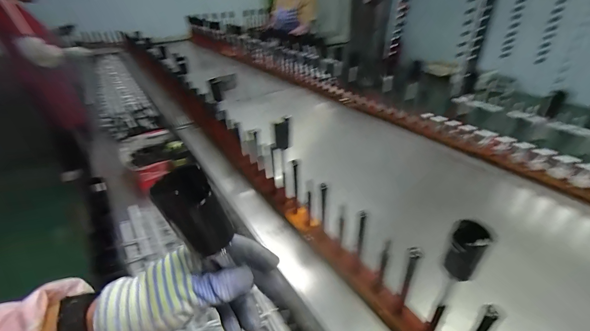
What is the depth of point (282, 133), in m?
0.639
